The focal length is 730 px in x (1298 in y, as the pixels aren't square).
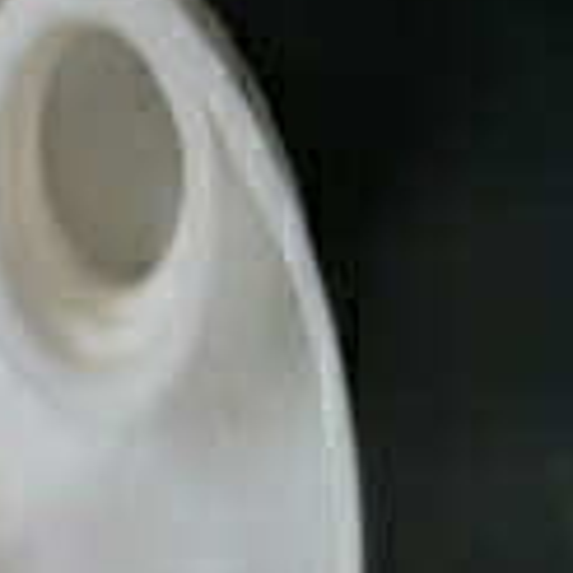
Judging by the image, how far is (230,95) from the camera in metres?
0.093

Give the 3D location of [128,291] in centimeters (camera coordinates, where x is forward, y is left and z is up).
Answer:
(11.5, 2.5, 0.0)

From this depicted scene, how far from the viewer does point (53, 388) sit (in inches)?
3.79

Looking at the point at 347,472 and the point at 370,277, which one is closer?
the point at 347,472

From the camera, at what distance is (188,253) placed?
97 millimetres

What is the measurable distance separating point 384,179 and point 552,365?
0.118ft

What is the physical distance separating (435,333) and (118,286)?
5.5 cm

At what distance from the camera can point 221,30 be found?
120mm

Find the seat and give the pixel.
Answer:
(6,365)

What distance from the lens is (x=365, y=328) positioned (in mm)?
129

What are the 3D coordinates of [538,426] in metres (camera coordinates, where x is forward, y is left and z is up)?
(0.134, -0.045, -0.014)

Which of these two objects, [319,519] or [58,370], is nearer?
[58,370]

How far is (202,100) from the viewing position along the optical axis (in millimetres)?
93

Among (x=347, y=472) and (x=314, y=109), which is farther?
(x=314, y=109)

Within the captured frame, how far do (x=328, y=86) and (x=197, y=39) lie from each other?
0.117 ft

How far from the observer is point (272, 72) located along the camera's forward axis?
4.79 inches

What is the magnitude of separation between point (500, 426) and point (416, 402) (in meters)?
0.015

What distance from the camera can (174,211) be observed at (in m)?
0.120
